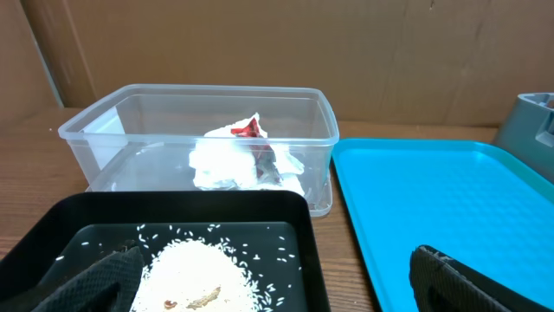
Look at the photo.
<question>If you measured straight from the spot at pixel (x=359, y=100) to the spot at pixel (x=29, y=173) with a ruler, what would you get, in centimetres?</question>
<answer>Roughly 58.5 centimetres.</answer>
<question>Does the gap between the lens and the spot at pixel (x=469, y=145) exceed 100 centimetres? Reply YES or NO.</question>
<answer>NO</answer>
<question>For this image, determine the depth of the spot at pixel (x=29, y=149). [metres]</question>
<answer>The depth is 0.466 metres.</answer>
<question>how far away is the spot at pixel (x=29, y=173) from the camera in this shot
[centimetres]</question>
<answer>Around 40.7 centimetres.</answer>
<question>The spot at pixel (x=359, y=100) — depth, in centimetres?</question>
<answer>Depth: 59.4 centimetres.</answer>
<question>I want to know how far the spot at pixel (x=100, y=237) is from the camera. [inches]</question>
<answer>That's 11.9 inches.</answer>
